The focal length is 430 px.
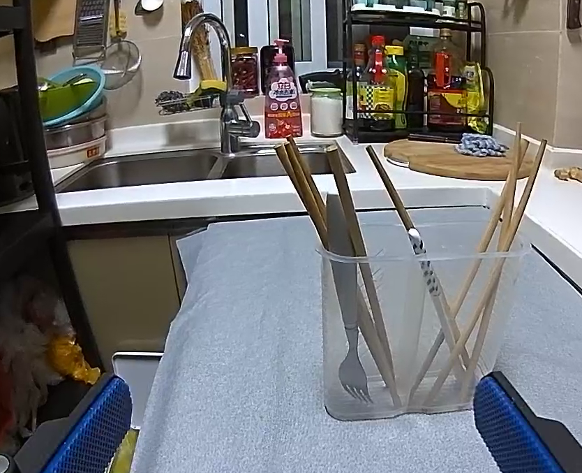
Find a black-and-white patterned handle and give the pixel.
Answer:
(419,251)

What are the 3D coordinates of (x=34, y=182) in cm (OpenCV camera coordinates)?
(-46.2, -10.2, 67.2)

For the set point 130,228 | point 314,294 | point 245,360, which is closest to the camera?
point 245,360

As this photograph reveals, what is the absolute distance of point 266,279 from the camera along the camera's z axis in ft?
1.827

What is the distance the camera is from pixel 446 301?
11.45 inches

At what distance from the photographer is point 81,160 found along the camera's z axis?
1086 millimetres

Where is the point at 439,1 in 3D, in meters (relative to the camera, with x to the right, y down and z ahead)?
(0.408, -0.664, 1.023)

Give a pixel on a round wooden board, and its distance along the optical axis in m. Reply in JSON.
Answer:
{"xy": [458, 156], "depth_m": 0.882}

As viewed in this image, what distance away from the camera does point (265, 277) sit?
56.1cm

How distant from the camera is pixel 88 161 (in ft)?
3.635

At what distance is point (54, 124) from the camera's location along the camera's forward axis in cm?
99.8

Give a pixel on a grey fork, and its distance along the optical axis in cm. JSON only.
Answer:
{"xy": [344, 302], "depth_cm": 29.2}

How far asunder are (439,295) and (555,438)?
225 mm

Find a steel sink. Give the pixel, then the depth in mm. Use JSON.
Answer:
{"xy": [178, 166], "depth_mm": 1142}

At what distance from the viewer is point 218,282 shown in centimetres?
55.7

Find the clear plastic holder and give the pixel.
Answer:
(416,337)

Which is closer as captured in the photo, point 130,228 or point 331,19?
point 130,228

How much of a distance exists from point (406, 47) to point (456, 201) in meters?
0.614

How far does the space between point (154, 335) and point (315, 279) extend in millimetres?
465

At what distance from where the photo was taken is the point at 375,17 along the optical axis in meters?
1.037

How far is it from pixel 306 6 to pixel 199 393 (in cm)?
121.9

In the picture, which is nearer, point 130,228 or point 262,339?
point 262,339
